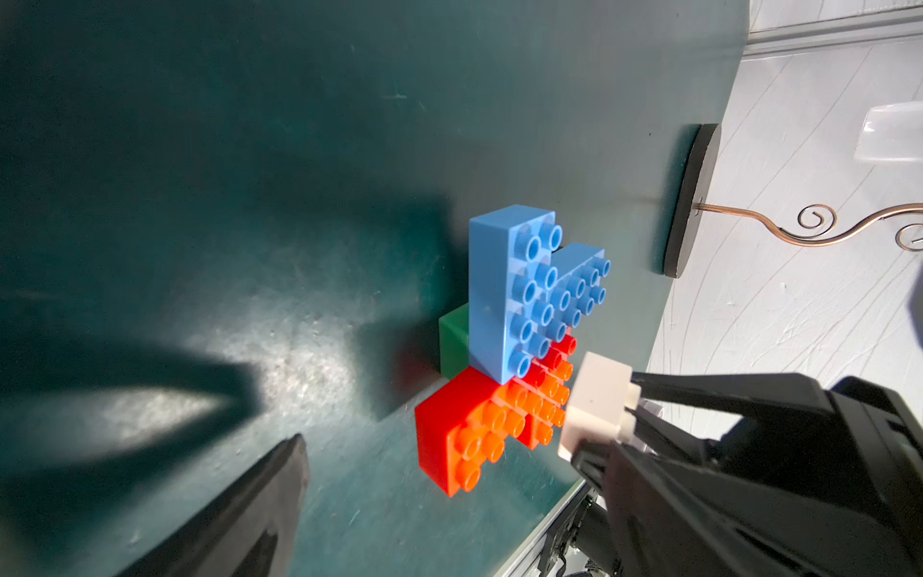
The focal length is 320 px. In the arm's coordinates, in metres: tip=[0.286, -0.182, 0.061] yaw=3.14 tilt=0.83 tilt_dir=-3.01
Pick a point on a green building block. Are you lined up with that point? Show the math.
Green building block: pixel (453, 321)
Going straight down, the gripper lands at: (364, 384)
Error right in the image ≈ 0.043 m
Error up in the image ≈ 0.012 m
Image right, in the arm's axes = (cos(yaw), sin(yaw)) = (cos(3.14), sin(3.14)) = (-1.000, 0.002)
Image up, in the arm's axes = (-sin(yaw), cos(yaw)) = (-0.002, -1.000)
Move = error right × image right + error up × image up = 0.043 × (-1.000, 0.002) + 0.012 × (-0.002, -1.000) = (-0.043, -0.012) m
Goal = tip + move = (0.286, -0.182) + (-0.043, -0.012) = (0.243, -0.194) m
Distance to move = √((-0.043)² + (-0.012)²) = 0.045 m
Lined up (within 0.02 m)? 0.045 ≥ 0.02, so no
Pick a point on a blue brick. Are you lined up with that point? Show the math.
Blue brick: pixel (514, 239)
Going straight down, the gripper lands at: (364, 384)
Error right in the image ≈ 0.040 m
Error up in the image ≈ 0.054 m
Image right, in the arm's axes = (cos(yaw), sin(yaw)) = (cos(3.14), sin(3.14)) = (-1.000, 0.002)
Image up, in the arm's axes = (-sin(yaw), cos(yaw)) = (-0.002, -1.000)
Move = error right × image right + error up × image up = 0.040 × (-1.000, 0.002) + 0.054 × (-0.002, -1.000) = (-0.040, -0.054) m
Goal = tip + move = (0.286, -0.182) + (-0.040, -0.054) = (0.246, -0.236) m
Distance to move = √((-0.040)² + (-0.054)²) = 0.067 m
Lined up (within 0.02 m)? 0.067 ≥ 0.02, so no
